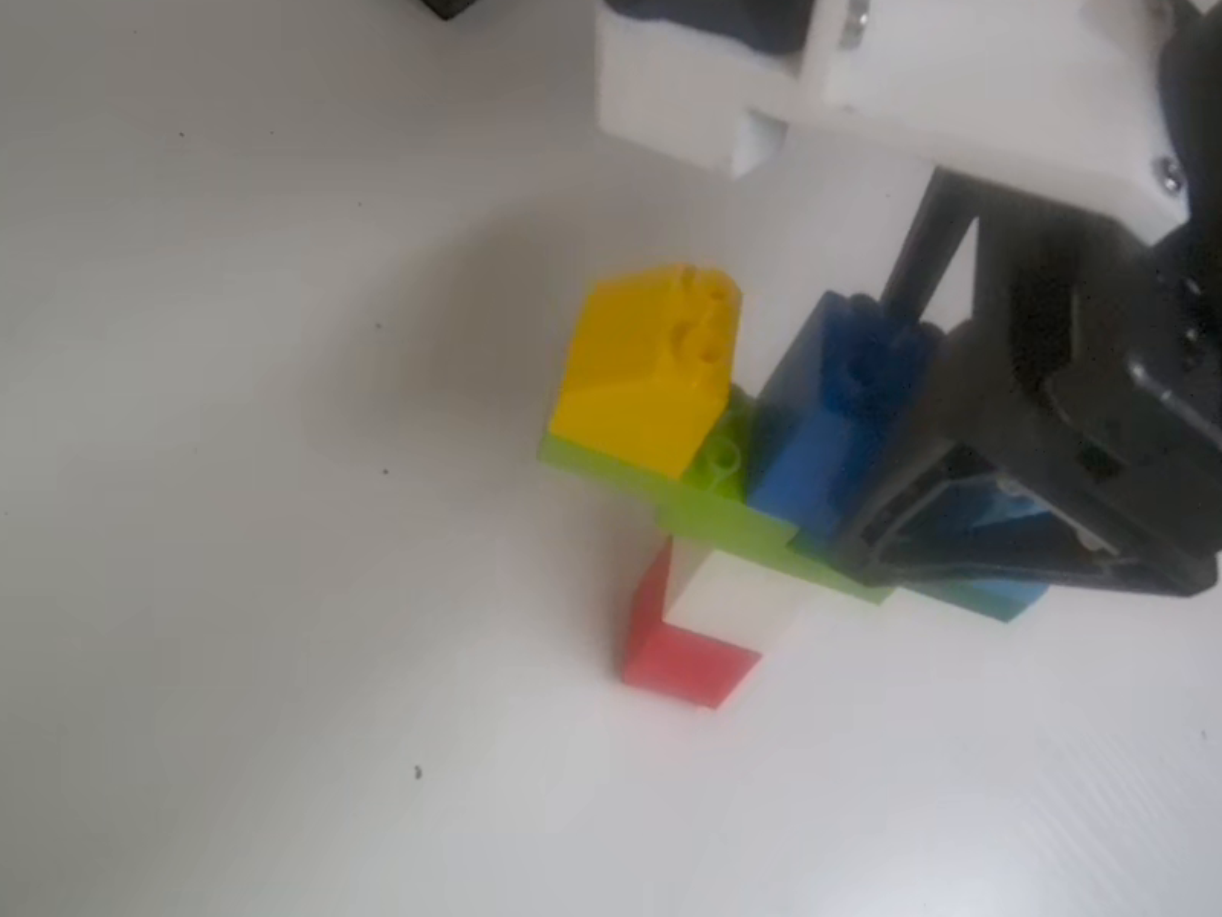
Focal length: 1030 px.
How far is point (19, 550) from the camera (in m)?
0.263
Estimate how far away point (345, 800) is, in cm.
27.4
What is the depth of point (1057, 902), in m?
0.349
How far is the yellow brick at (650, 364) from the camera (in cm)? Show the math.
Actual size: about 4.5 cm
Edge pixels: (626, 462), (676, 267)
Size in the image = sqrt((676 - 626)^2 + (462 - 267)^2) = 201 px
Depth = focal length * actual size / size in the image = 1030 * 4.5 / 201 = 23.1 cm
